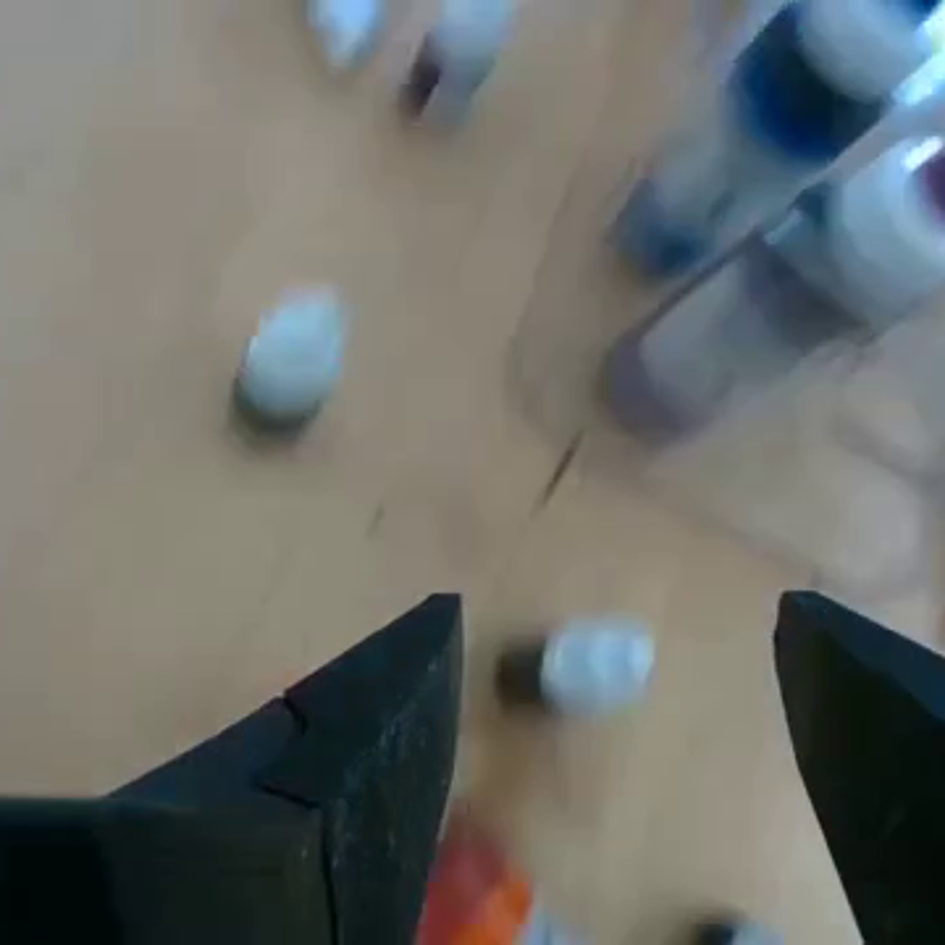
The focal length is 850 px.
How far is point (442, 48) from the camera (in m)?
0.22
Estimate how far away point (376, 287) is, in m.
0.22
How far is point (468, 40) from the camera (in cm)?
21.3
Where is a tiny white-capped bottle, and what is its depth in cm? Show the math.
Position in the image: (576, 668)
Opposite edges: (574, 620), (574, 715)
Apparent size = 715 - 620 = 95 px
Real size: about 1.9 cm
Distance from the camera = focal length * real size / apparent size = 850 * 1.9 / 95 = 17.0 cm
